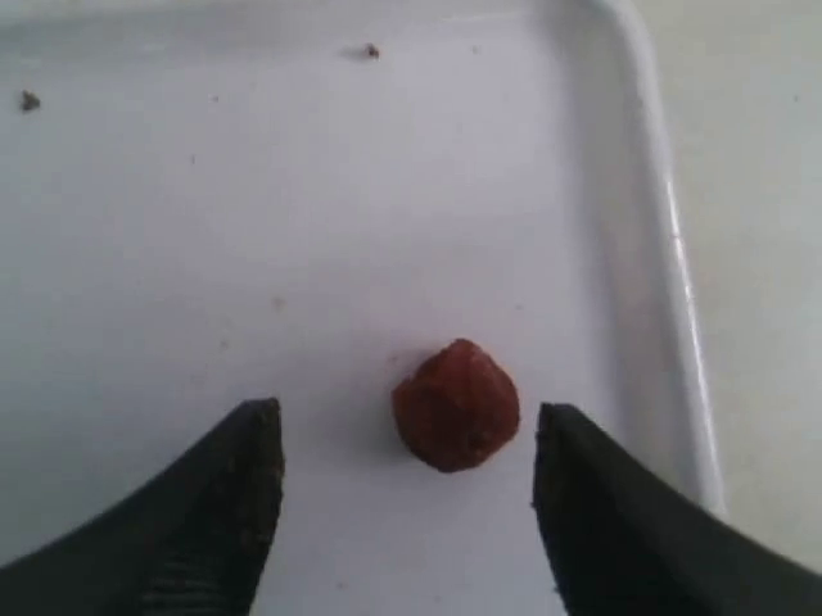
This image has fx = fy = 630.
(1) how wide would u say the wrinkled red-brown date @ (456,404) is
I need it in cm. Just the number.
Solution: 2.9
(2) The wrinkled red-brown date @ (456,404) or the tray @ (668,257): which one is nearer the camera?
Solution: wrinkled red-brown date
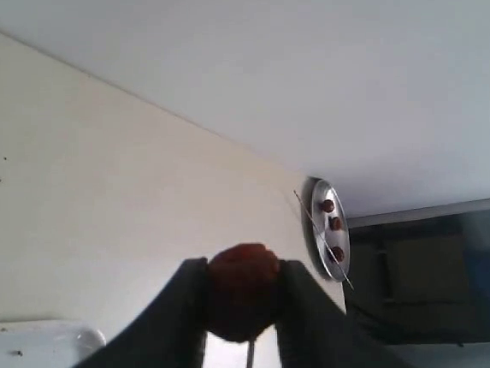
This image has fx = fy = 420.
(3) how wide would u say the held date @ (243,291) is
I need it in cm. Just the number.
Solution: 1.7
